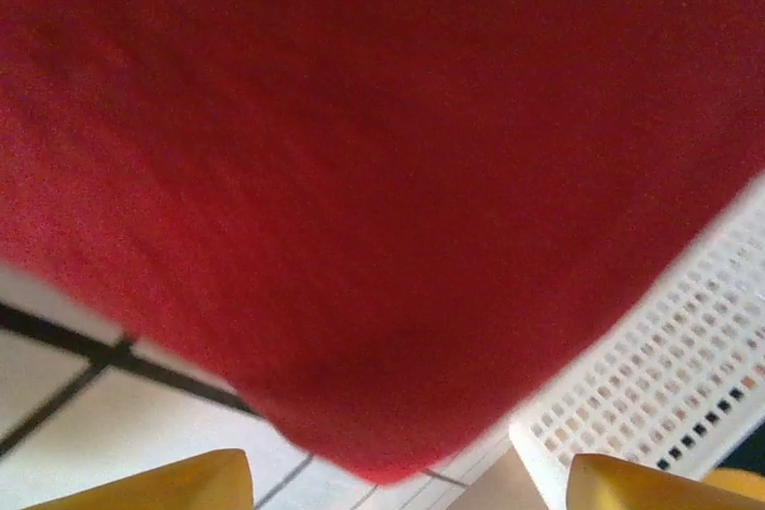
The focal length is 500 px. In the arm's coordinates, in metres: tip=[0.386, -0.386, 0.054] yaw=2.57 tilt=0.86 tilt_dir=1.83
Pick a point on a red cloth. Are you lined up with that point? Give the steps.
Red cloth: pixel (387, 122)
Where the gripper would land if lowered straight down: (293, 336)
Offset right in the picture ≈ 0.027 m
Offset up in the picture ≈ 0.043 m
Picture right, in the arm's axes = (cos(yaw), sin(yaw)) = (cos(2.57), sin(2.57)) = (-0.841, 0.541)
Picture up, in the arm's axes = (-sin(yaw), cos(yaw)) = (-0.541, -0.841)
Move = offset right × picture right + offset up × picture up = 0.027 × (-0.841, 0.541) + 0.043 × (-0.541, -0.841) = (-0.046, -0.022) m
Target = tip + move = (0.386, -0.386) + (-0.046, -0.022) = (0.340, -0.408) m
Length of the move = √((-0.046)² + (-0.022)²) = 0.051 m
Lined up (within 0.02 m)? 0.051 ≥ 0.02, so no
